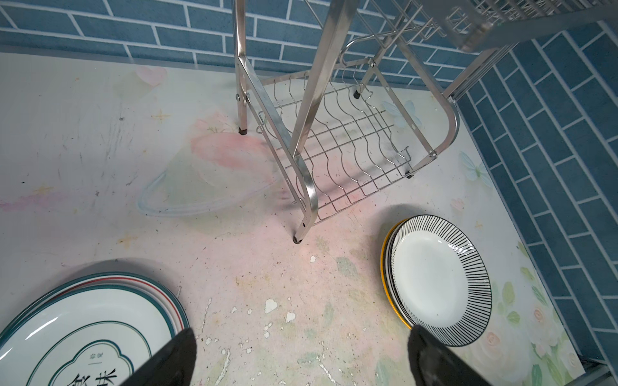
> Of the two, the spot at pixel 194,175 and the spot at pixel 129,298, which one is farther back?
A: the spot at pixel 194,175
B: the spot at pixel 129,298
A: the spot at pixel 194,175
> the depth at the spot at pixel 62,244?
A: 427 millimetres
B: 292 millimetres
B: 292 millimetres
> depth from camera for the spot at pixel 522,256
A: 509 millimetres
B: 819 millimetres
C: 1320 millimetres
A: 509 millimetres
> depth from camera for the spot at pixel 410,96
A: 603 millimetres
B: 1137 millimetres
A: 603 millimetres
